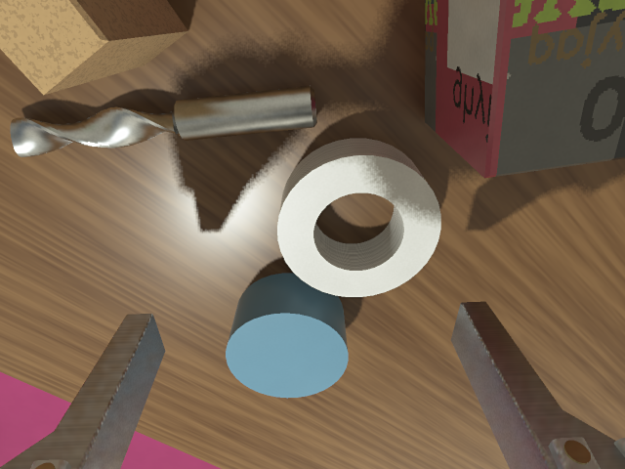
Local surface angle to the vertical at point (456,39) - 0°
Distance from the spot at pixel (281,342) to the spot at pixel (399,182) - 7.8cm
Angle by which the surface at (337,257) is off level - 90°
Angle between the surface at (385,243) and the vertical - 0°
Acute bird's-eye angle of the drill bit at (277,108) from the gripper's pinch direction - 5°
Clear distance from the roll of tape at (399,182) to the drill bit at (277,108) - 0.9cm
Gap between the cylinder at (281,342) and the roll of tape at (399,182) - 0.8cm
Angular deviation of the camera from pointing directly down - 31°
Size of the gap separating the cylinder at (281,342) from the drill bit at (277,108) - 6.4cm
